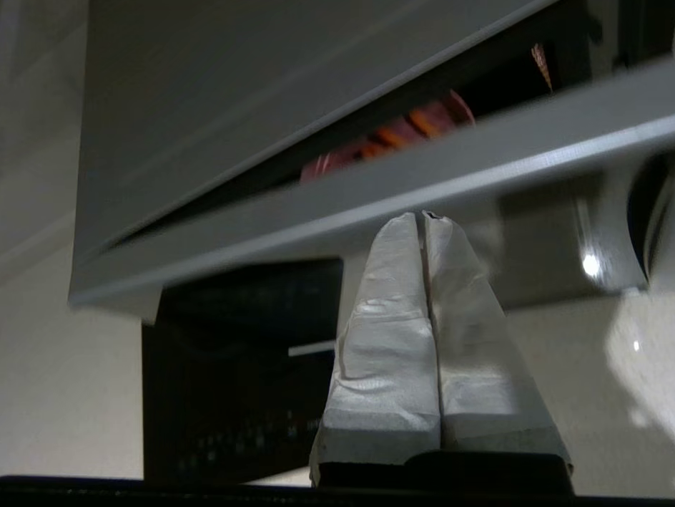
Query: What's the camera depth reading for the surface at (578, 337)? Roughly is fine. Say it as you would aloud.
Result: thirty-nine centimetres
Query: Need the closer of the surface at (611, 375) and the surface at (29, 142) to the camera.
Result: the surface at (611, 375)
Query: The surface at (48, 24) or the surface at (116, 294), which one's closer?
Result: the surface at (116, 294)
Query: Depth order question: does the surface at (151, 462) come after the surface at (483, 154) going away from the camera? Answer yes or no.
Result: yes
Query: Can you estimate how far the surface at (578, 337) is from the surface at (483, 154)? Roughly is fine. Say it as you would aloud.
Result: twenty-nine centimetres
